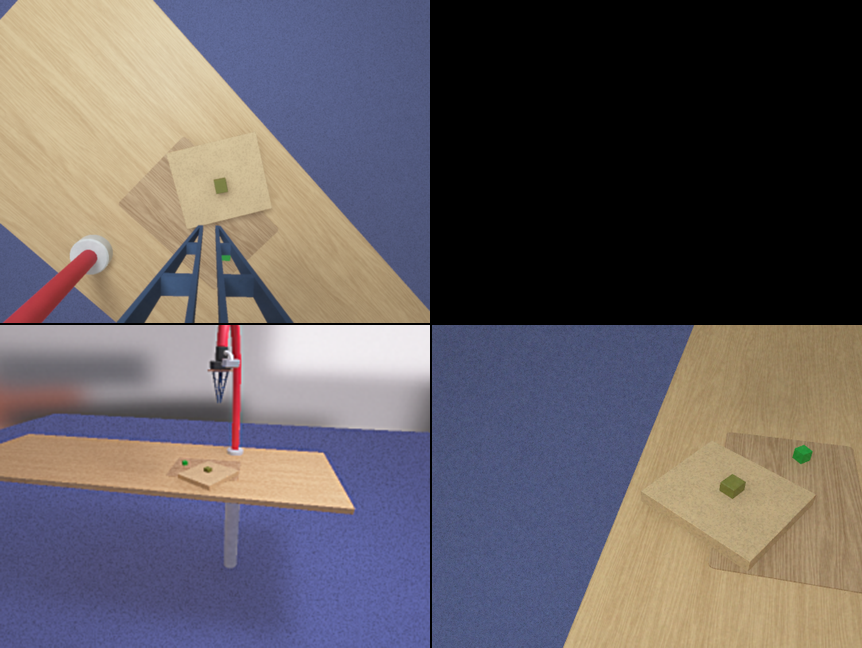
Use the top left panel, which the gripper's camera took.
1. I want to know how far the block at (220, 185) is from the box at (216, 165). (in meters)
0.048 meters.
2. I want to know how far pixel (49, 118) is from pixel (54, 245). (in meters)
0.300 meters.
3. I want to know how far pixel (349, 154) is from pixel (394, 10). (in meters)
0.907 meters.
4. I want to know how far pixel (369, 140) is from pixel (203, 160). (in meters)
1.360 meters.
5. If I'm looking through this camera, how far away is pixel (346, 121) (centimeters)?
126.6 centimeters.
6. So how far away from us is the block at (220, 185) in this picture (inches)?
16.4 inches.
